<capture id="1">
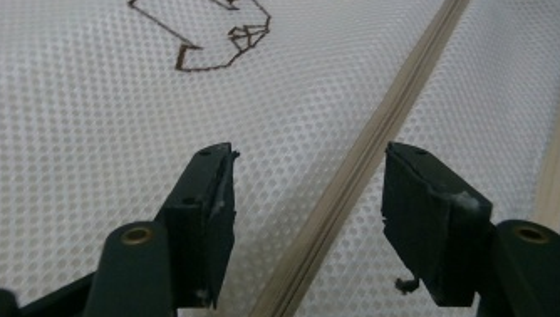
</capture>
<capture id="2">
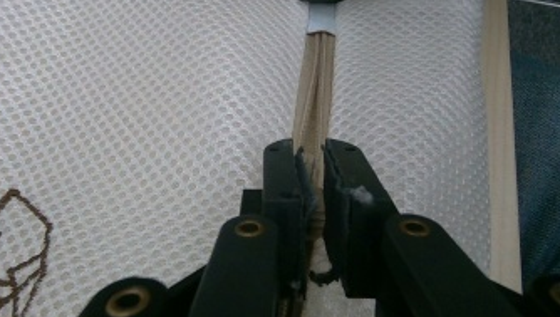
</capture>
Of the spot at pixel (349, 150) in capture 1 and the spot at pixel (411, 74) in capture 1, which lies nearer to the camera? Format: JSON {"value": "spot at pixel (349, 150) in capture 1"}
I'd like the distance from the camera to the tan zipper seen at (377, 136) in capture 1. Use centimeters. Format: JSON {"value_cm": 15.7}
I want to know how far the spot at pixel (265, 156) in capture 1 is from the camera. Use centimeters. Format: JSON {"value_cm": 14.5}
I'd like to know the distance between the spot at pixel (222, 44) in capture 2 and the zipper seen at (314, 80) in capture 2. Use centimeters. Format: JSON {"value_cm": 4.2}
